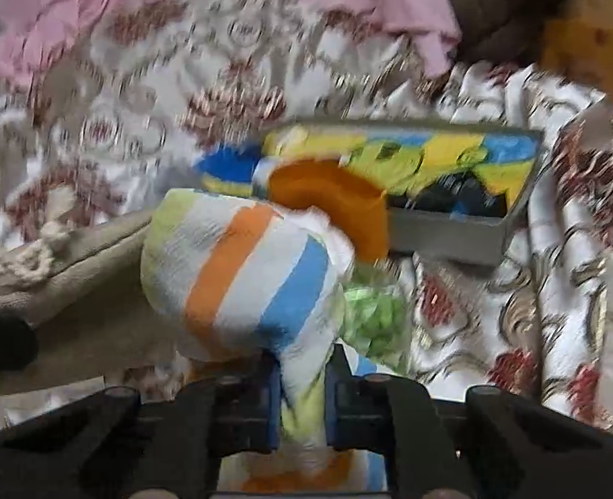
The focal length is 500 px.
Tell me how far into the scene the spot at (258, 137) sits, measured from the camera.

62.5 cm or so.

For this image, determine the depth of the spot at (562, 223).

Its depth is about 32.3 cm.

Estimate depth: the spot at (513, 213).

That's 35.8 cm.

